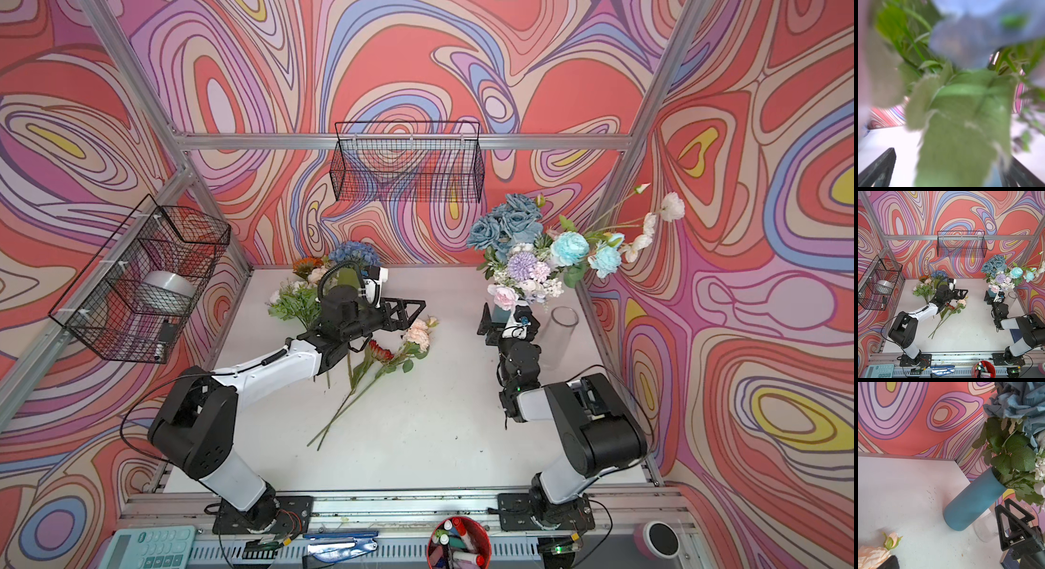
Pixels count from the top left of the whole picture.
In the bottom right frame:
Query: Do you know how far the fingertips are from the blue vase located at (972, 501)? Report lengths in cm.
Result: Distance from the claw tips to the blue vase located at (972, 501) is estimated at 26.0 centimeters.
